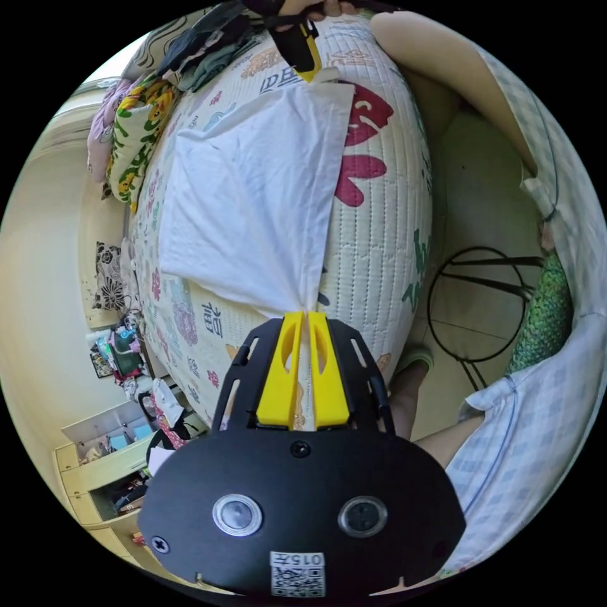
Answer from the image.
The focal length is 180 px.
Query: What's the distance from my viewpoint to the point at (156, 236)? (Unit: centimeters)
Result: 58.0 centimeters
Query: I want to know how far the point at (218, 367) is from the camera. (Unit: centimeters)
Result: 44.3 centimeters
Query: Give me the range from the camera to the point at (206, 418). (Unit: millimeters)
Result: 711 millimeters
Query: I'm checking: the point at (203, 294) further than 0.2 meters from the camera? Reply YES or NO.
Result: YES
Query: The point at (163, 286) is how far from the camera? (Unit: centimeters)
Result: 60.7 centimeters
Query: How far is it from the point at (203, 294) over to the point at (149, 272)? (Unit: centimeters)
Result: 72.4 centimeters
